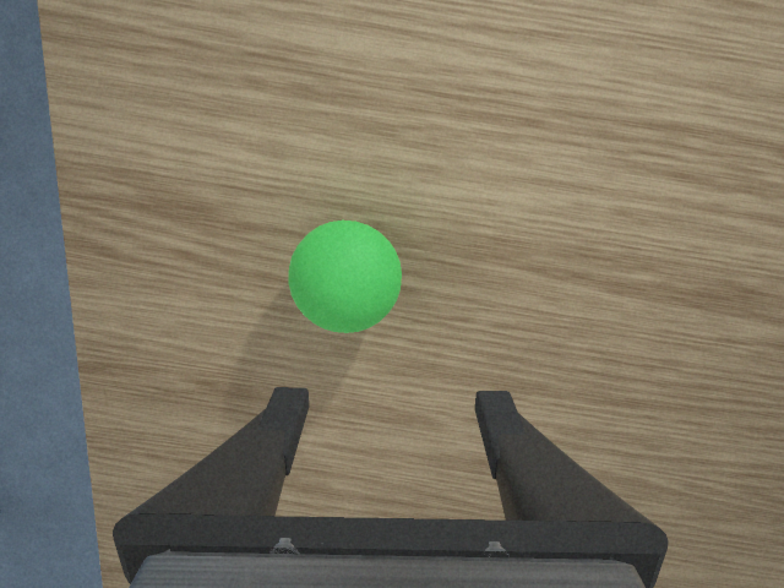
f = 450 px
- Identify whether the ball at (344, 276) is left or right of the gripper in the image.
- Left.
- How far left/right must the TCP travel to sit in line with the point at (484, 153)?
- Right 0.054m.
- Determine the axial distance between the fingertips and the point at (311, 333).
- About 0.178m.
- How far must the jaws travel forward to reach the level of the point at (484, 153)?
- About 0.177m.
- How far sideways must you move the gripper to be aligned with the point at (172, 337)?
- Left 0.161m.
- Distance the end effector must still advance to come level with the ball at (344, 276)?
- About 0.113m.
- Vertical offset of the point at (484, 153) w.r.t. gripper axis, end-effector frame.
- Up 0.052m.
